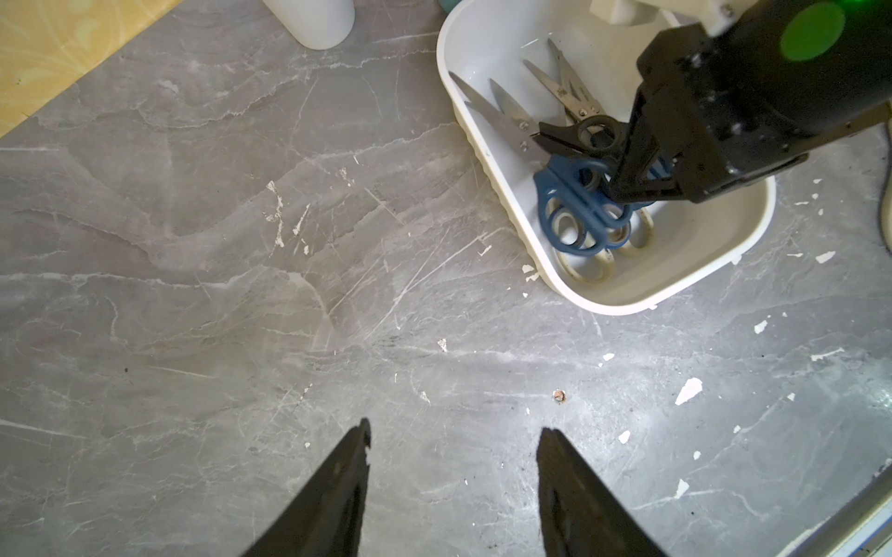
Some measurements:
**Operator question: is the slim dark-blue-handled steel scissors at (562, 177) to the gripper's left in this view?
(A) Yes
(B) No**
(B)

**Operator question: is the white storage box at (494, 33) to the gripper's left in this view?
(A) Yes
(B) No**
(B)

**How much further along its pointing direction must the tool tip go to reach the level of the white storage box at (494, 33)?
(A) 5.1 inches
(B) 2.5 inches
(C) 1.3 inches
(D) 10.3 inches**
(D)

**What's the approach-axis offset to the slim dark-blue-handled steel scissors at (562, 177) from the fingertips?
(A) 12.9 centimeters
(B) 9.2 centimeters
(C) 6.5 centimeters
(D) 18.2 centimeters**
(D)

